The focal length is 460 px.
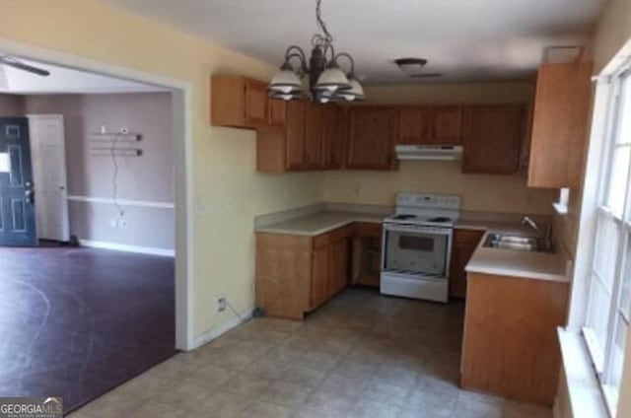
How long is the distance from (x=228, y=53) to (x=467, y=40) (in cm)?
195

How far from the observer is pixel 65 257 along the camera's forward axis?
6621 millimetres

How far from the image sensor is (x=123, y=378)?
10.5 feet

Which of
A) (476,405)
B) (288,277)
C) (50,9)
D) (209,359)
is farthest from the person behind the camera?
(288,277)

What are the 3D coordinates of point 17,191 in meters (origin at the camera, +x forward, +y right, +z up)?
(7.32, -4.74, 0.27)

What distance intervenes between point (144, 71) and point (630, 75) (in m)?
2.80

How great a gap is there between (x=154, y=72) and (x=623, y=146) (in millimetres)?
2836

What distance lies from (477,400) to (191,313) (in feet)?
7.23

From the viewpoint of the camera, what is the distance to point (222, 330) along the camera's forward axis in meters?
4.09

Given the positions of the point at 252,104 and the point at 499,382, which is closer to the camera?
the point at 499,382

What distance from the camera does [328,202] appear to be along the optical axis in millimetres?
6195

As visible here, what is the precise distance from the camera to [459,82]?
17.4 feet

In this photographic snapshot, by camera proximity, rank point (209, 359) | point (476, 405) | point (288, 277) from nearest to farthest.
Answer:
point (476, 405), point (209, 359), point (288, 277)

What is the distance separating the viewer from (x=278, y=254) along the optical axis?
14.8 feet

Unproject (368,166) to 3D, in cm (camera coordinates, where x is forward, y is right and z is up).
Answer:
(568, 65, 53)

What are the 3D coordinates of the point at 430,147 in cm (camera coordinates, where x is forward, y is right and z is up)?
(528, 132, 71)

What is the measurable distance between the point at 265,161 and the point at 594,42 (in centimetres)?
278

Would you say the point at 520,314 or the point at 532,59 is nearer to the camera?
the point at 520,314

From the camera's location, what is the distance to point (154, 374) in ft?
10.8

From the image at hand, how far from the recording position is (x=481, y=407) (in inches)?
117

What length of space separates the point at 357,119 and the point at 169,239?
132 inches

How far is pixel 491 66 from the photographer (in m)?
4.35

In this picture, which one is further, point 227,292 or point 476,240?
point 476,240
